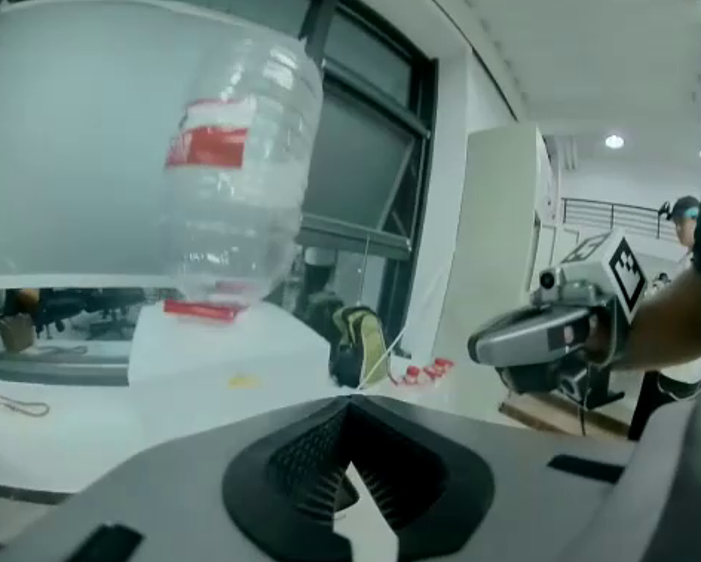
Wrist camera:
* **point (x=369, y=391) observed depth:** 1.00 m
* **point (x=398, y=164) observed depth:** 1.43 m
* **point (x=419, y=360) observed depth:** 1.39 m
